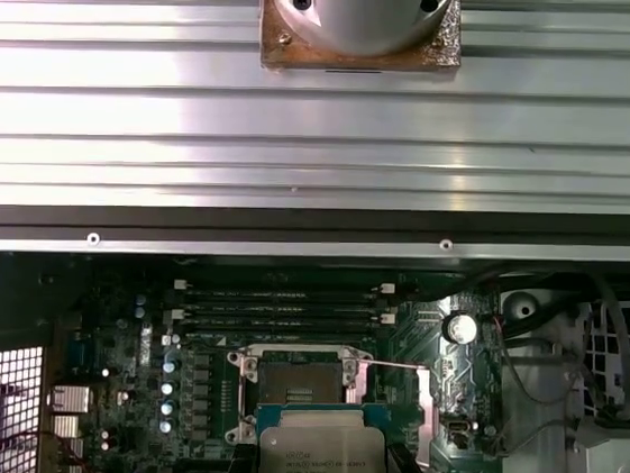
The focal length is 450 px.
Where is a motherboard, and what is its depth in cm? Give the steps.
Position in the image: (184, 345)
Endpoints: (59, 381), (500, 387)
Size in pixels = √((500 − 59)² + (387 − 381)²) = 441 px
True size ≈ 30.4 cm
Depth = focal length × true size / size in pixels = 450 × 30.4 / 441 = 31.0 cm
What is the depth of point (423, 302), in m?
0.319
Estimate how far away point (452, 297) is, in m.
0.320
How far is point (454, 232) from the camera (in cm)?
17.2
